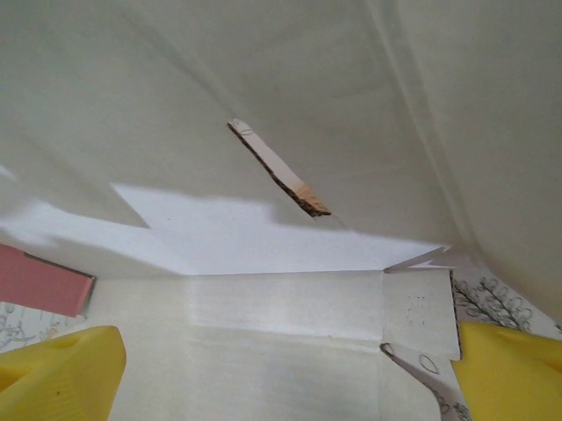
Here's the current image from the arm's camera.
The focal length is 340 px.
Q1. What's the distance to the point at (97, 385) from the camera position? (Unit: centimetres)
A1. Maybe 8.2 cm.

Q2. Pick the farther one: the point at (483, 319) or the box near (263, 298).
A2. It's the box near (263, 298).

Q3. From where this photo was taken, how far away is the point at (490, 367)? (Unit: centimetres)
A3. The camera is 7.8 cm from the point at (490, 367).

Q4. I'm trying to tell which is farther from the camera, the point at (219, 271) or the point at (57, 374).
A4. The more distant is the point at (219, 271).

